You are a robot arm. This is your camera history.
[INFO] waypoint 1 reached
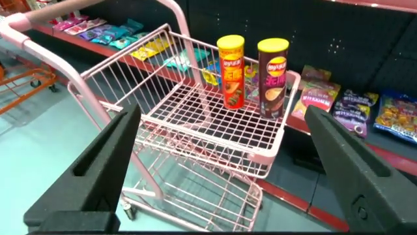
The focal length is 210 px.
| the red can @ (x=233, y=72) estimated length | 21.0cm |
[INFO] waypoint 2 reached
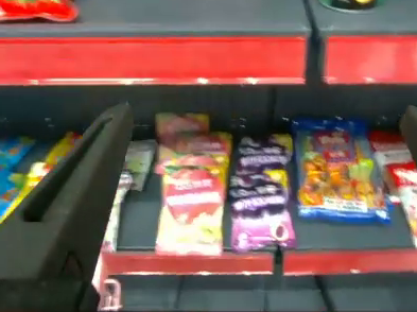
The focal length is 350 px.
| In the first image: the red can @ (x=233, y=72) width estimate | 6.2cm |
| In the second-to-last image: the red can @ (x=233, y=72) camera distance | 57.0cm |
